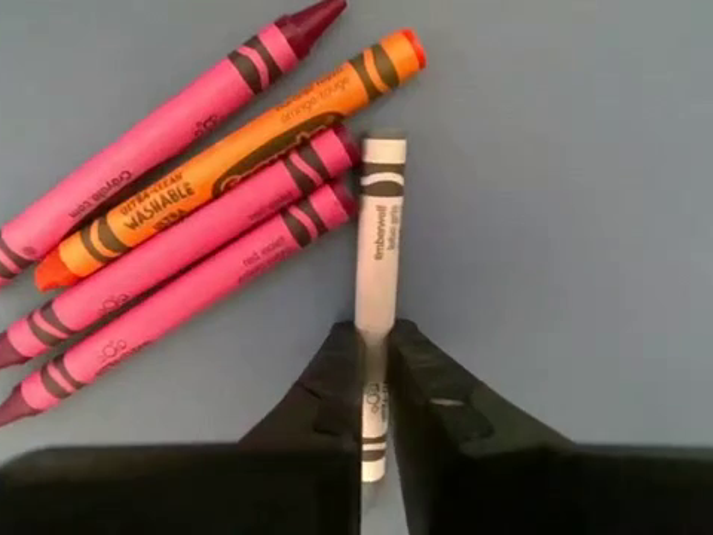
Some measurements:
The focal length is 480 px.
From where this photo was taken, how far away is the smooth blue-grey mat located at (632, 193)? ~107 millimetres
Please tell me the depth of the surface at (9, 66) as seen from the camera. ~85 millimetres
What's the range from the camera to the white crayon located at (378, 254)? ~97 millimetres
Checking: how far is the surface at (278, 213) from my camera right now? ~93 millimetres
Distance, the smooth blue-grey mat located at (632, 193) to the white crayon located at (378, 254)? ~58 millimetres
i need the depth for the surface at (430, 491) ~75 millimetres
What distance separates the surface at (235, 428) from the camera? ~110 millimetres
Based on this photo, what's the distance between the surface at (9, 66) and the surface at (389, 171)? ~73 millimetres
